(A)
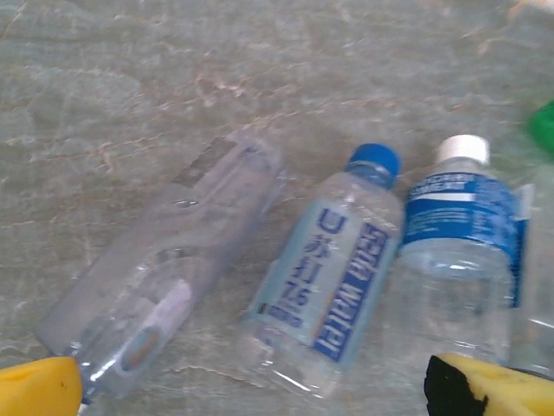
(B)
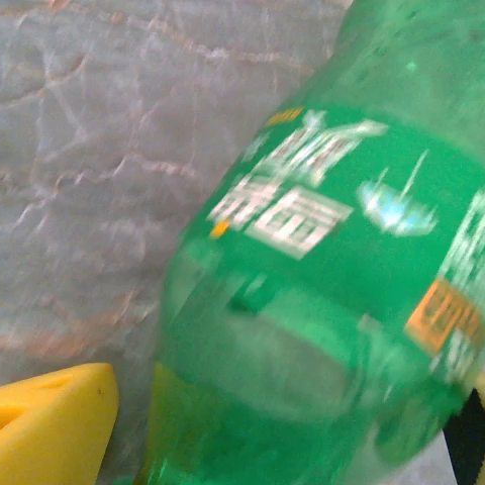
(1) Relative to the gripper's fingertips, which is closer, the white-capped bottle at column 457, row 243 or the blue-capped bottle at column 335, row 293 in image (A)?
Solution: blue-capped bottle
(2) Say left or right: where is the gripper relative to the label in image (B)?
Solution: left
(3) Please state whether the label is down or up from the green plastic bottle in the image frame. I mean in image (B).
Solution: up
